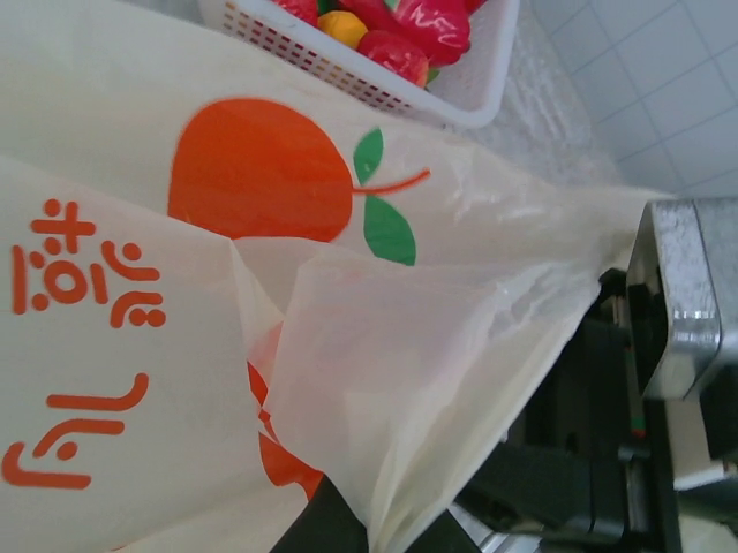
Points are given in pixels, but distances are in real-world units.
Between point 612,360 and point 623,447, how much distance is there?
28mm

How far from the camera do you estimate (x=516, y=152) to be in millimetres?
510

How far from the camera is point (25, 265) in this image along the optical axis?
0.243 meters

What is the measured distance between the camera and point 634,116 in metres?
0.614

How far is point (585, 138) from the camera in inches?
22.43

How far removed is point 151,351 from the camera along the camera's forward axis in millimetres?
250

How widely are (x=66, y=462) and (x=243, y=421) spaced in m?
0.087

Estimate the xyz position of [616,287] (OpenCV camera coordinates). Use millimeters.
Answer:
(90, 3, 163)

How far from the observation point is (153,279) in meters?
0.264

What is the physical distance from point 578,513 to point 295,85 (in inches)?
12.18

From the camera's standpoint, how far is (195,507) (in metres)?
0.231

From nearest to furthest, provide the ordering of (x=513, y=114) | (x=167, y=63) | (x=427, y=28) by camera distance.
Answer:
(x=167, y=63)
(x=427, y=28)
(x=513, y=114)

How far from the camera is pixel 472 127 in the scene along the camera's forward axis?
34.5cm

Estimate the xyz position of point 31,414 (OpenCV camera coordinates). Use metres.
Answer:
(-0.171, 0.069, 0.227)

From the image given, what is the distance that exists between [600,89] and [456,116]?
42.2 cm

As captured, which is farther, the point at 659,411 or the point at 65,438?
the point at 65,438

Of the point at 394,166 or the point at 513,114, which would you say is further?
the point at 513,114
